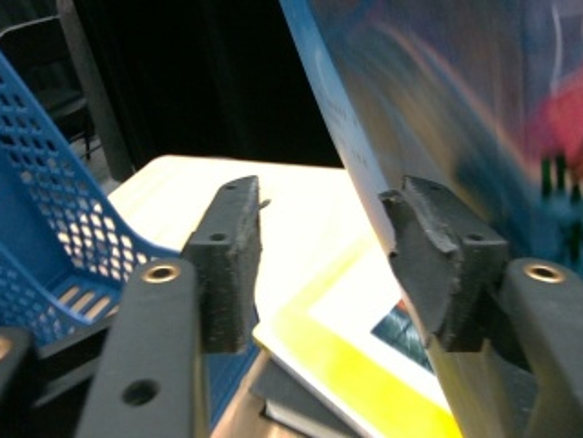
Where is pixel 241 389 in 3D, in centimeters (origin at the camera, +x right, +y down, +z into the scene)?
(-4.0, 13.8, 32.1)

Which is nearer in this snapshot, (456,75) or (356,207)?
(456,75)

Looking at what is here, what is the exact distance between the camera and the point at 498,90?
0.09m

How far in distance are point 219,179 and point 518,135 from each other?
542 millimetres

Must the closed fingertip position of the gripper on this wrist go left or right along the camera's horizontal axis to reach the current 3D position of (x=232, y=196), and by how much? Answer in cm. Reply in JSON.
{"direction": "left", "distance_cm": 2.3}

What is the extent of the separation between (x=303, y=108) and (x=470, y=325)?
4.117ft

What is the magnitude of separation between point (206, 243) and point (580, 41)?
0.281 ft

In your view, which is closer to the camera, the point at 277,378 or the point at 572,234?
the point at 572,234

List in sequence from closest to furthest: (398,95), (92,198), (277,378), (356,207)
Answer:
(398,95) < (277,378) < (92,198) < (356,207)

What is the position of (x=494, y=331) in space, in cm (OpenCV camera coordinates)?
(4.0, 2.2, 7.5)

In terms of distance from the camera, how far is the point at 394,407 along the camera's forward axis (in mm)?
238

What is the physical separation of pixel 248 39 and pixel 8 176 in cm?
99.8

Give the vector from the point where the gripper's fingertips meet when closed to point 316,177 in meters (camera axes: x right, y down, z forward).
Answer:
(0.028, -0.055, 0.467)

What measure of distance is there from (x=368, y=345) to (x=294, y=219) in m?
0.25

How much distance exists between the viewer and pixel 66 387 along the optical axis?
0.206 feet

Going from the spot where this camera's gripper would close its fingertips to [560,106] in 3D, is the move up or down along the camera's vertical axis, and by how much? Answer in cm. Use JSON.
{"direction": "up", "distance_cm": 2.0}

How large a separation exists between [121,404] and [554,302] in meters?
0.07

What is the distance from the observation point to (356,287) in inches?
12.55

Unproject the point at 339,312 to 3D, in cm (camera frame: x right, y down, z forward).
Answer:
(3.7, 7.1, 30.1)

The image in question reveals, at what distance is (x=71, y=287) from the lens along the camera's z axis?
0.44m

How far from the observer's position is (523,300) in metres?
0.07

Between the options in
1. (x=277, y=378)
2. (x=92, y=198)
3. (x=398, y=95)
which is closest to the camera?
(x=398, y=95)

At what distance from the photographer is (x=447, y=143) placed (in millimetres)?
104

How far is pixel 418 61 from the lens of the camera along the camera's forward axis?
98 millimetres

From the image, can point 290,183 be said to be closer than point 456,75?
No

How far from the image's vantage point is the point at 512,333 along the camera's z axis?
6.9 centimetres

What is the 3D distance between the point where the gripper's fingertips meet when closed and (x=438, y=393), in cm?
19.3
